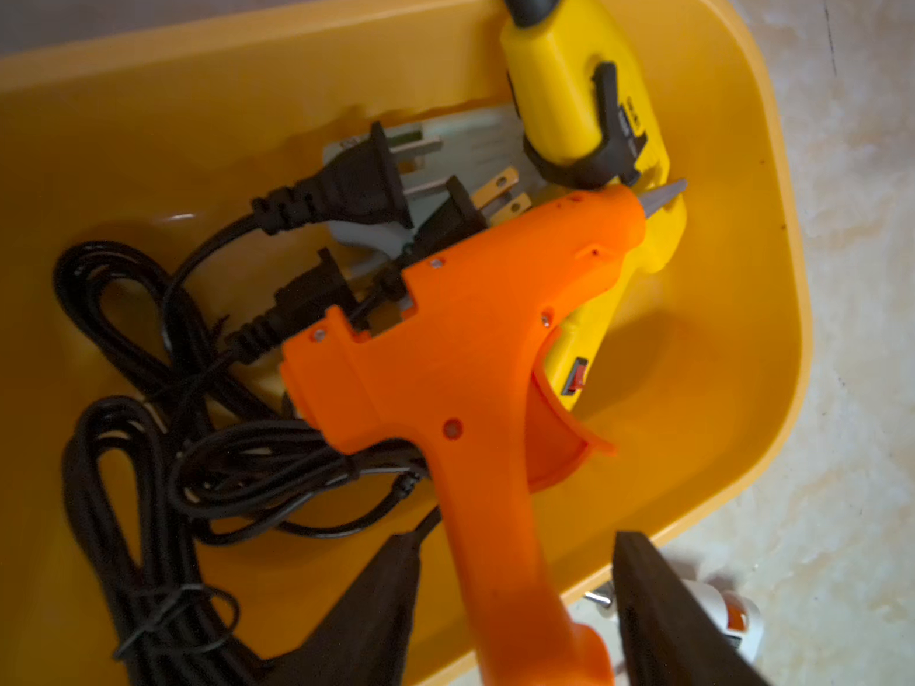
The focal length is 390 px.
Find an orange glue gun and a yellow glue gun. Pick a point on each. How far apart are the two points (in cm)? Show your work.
Orange glue gun: pixel (470, 350), depth ~ 9.3 cm
Yellow glue gun: pixel (571, 107), depth ~ 11.1 cm
Offset in the image plane ~ 6.9 cm
Depth offset = 11.1 - 9.3 = 1.8 cm
Total distance = sqrt(offset in the image plane**2 + depth offset**2) = sqrt(6.9**2 + 1.8**2) = 7.1 cm
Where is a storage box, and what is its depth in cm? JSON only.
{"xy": [755, 288], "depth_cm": 15.6}
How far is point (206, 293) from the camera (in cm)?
13.8
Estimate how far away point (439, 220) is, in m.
0.12
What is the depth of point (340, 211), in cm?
11.5
